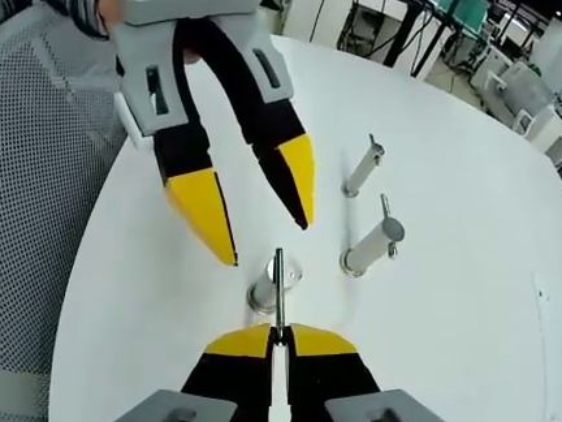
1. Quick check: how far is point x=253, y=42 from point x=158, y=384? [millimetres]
approximately 221 mm
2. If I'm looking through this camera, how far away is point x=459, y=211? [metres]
approximately 0.305 m
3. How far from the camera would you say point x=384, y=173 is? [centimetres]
approximately 30.2 cm
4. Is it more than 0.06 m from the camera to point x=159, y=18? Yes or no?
yes
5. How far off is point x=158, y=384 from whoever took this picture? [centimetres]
approximately 14.4 cm
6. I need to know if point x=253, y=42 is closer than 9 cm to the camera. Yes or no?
no
